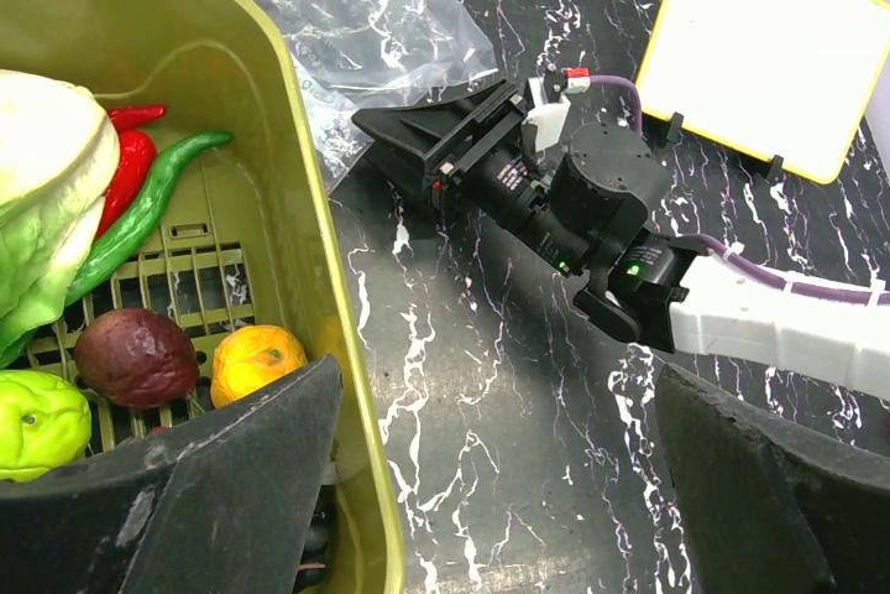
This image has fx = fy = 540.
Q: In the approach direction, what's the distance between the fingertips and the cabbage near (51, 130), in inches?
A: Approximately 6.4 in.
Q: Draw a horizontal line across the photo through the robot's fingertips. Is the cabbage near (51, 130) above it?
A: Yes.
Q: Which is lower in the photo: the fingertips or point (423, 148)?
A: The fingertips.
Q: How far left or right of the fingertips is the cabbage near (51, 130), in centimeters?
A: Left: 23.5 cm.
